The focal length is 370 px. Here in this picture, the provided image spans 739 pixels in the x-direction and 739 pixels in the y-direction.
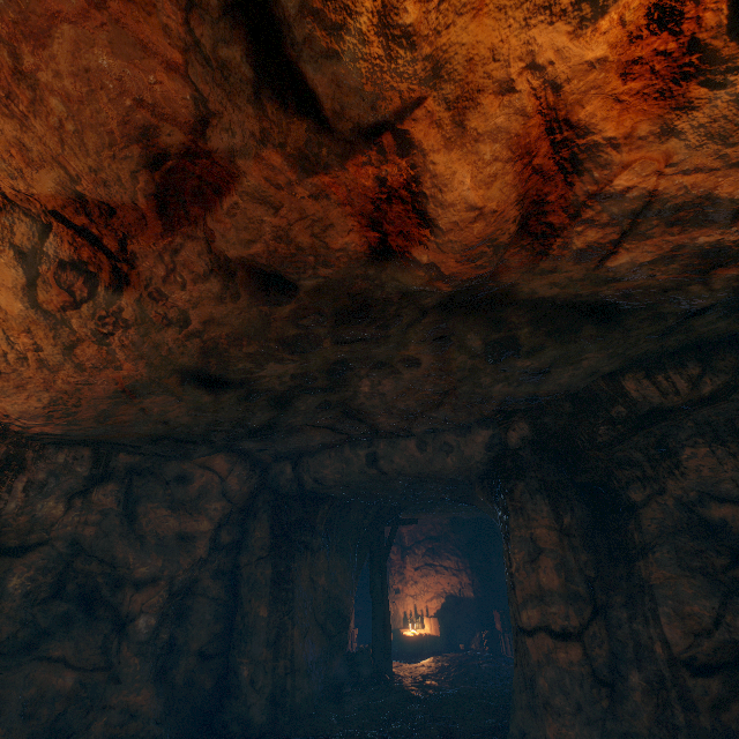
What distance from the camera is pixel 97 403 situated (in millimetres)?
4594

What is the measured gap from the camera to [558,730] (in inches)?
211

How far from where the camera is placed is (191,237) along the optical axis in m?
3.09

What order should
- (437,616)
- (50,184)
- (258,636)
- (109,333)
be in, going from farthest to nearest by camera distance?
(437,616) → (258,636) → (109,333) → (50,184)

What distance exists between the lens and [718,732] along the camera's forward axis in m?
4.68

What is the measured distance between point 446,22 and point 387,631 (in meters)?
13.3

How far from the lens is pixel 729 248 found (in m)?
2.91

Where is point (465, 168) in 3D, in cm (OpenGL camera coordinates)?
(61, 128, -235)

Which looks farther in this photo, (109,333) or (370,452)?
(370,452)

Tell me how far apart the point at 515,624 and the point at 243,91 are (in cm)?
800

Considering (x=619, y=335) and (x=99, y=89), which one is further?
(x=619, y=335)

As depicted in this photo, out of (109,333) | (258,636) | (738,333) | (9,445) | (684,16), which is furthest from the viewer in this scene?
(258,636)

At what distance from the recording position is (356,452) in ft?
27.9

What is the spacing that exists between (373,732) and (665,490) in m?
6.71

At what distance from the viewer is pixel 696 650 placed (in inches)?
197

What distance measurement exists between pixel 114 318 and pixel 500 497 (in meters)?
7.24

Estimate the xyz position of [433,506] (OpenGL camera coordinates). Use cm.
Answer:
(220, -469, -1266)

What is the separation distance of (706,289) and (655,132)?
75.3 inches

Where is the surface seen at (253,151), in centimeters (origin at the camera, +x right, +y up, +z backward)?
(-73, 136, -231)

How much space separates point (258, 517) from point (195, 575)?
1.68m

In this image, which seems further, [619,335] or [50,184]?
[619,335]

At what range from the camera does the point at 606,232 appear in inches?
119

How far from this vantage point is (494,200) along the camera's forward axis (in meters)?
2.46
